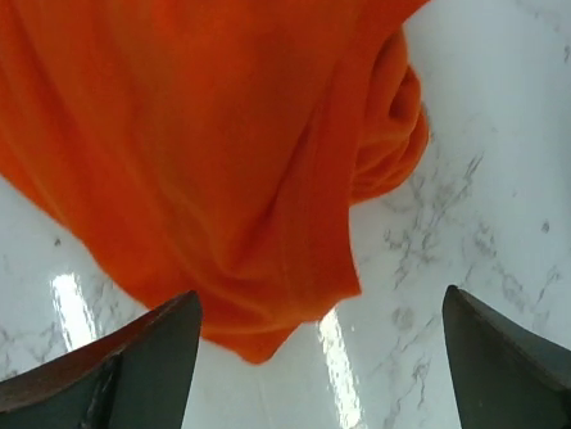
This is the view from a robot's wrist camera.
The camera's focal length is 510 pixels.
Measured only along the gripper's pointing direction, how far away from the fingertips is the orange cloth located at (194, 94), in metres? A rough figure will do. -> 0.06 metres
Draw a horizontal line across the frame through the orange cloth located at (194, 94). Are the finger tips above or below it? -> below
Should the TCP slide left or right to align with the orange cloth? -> left
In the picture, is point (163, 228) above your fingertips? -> yes
